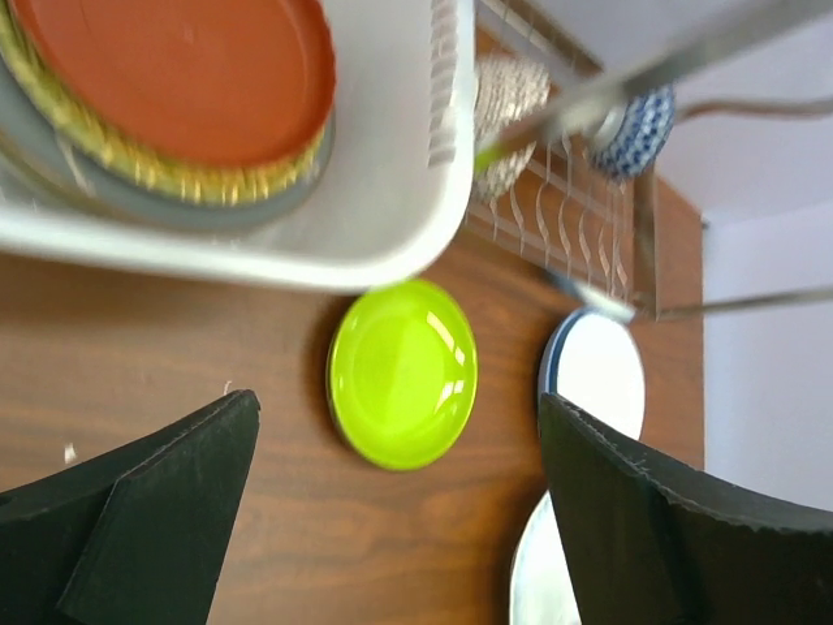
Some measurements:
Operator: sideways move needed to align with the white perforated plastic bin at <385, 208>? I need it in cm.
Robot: left: 1.4 centimetres
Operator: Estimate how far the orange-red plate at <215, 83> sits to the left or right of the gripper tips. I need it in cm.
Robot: left: 11.2 centimetres
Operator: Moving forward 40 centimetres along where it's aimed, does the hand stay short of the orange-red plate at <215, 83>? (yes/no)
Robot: no
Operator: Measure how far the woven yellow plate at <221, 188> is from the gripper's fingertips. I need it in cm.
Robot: 19.3 centimetres
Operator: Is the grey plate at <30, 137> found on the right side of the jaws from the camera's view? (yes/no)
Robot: no
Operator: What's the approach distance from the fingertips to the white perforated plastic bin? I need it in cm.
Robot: 16.9 centimetres
